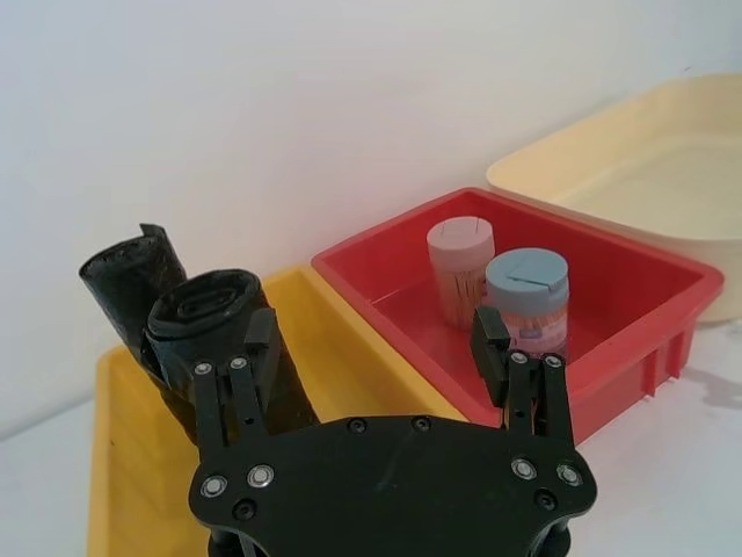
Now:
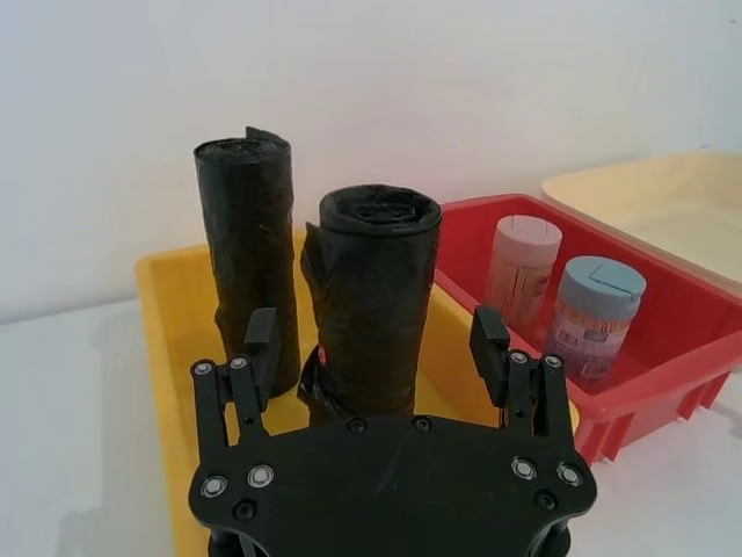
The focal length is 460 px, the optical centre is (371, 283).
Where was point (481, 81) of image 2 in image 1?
[402, 88]
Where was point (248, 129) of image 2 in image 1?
[141, 226]
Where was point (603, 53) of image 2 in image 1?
[528, 18]
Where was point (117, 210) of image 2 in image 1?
[87, 310]
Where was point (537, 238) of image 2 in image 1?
[465, 241]
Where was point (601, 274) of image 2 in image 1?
[519, 271]
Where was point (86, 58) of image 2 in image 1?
[15, 191]
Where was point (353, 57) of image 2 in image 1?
[260, 110]
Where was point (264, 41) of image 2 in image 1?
[169, 124]
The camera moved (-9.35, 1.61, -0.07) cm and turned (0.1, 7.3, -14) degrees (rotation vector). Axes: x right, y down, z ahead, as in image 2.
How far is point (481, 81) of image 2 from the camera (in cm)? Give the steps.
In image 1: (402, 88)
Lens distortion: small
Without the rotation = (402, 88) rotated by (-0.1, -7.3, 14) degrees = (390, 96)
Parallax in x = 390 - 481 = -91 px
Pixels from centre = 390 - 371 = 19 px
Depth = (focal length · move right - pixels from centre · move ahead) / parallax = (460 · (-9.35) - 19 · (-0.07)) / (-91) = (-4301 - (-1.33)) / (-91) = -4299.67 / (-91) = 47.2 cm
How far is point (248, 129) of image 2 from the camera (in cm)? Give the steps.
In image 1: (141, 226)
Lens distortion: small
Without the rotation = (141, 226) rotated by (-0.1, -7.3, 14) degrees = (86, 157)
Parallax in x = 86 - 248 = -162 px
Pixels from centre = 86 - 371 = -285 px
Depth = (focal length · move right - pixels from centre · move ahead) / parallax = (460 · (-9.35) - (-285) · (-0.07)) / (-162) = (-4301 - 19.95) / (-162) = -4320.95 / (-162) = 26.7 cm
